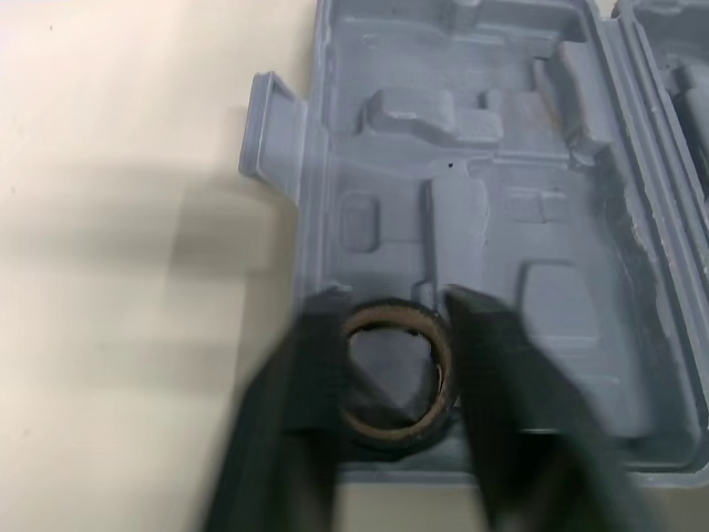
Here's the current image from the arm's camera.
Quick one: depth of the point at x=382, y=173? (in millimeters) about 162 mm
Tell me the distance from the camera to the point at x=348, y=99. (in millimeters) about 181 mm
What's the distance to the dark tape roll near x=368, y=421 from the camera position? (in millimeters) about 121 mm
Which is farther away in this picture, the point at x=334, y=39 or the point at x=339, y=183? the point at x=334, y=39
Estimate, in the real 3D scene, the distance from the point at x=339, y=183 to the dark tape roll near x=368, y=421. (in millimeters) about 83 mm
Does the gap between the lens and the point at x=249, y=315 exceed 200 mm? no
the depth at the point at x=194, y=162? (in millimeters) about 166 mm
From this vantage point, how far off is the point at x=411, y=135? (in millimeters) about 168 mm
